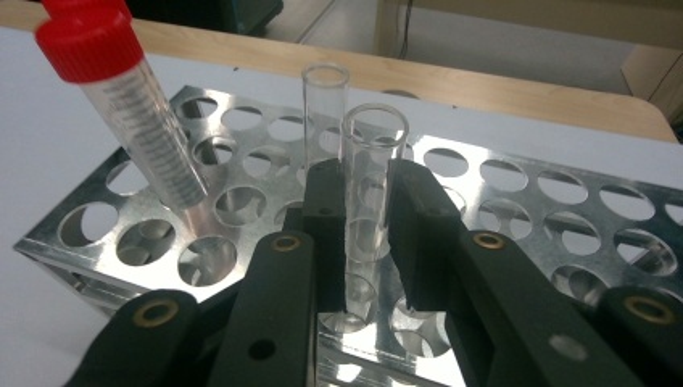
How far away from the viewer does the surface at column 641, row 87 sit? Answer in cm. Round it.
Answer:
140
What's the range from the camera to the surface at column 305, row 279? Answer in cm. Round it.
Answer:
6
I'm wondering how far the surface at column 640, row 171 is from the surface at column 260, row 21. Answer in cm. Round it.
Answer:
175
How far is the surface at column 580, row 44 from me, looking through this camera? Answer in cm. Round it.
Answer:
188
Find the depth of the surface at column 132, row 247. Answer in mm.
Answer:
116
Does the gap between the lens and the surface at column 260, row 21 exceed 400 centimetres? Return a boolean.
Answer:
false
